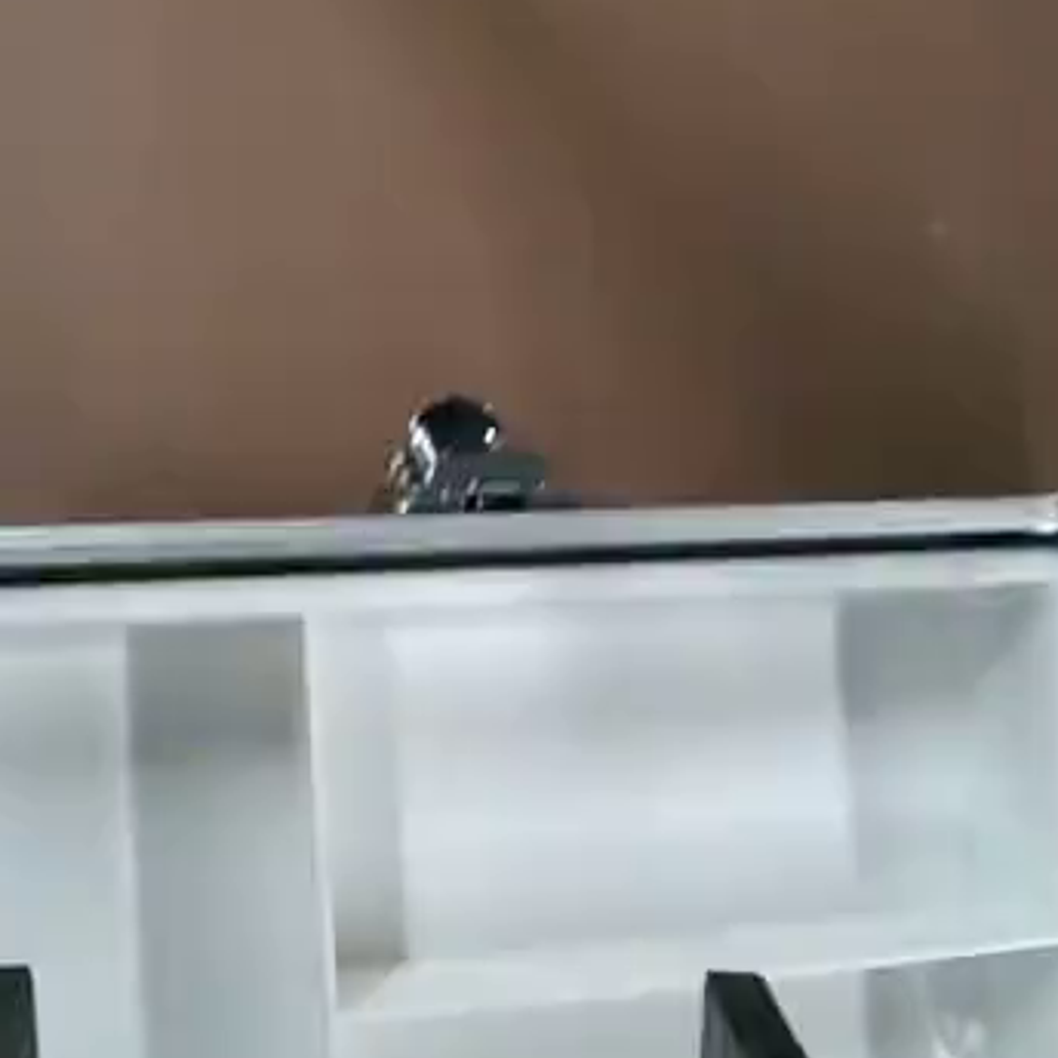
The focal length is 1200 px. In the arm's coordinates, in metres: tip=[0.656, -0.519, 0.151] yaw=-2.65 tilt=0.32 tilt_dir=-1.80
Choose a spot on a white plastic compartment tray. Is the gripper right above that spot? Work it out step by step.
White plastic compartment tray: at (367, 865)
Spot straight below the gripper: (318, 909)
Gap right in the image ≈ 0.010 m
Gap up in the image ≈ 0.007 m
Image right, in the arm's axes = (cos(yaw), sin(yaw)) = (cos(-2.65), sin(-2.65)) = (-0.882, -0.472)
Image up, in the arm's axes = (-sin(yaw), cos(yaw)) = (0.472, -0.882)
Move = gap right × image right + gap up × image up = 0.010 × (-0.882, -0.472) + 0.007 × (0.472, -0.882) = (-0.006, -0.011) m
New position = tip + move = (0.656, -0.519) + (-0.006, -0.011) = (0.650, -0.530) m
Distance to move = √((-0.006)² + (-0.011)²) = 0.013 m
Lined up (within 0.02 m)? 0.013 < 0.02, so yes
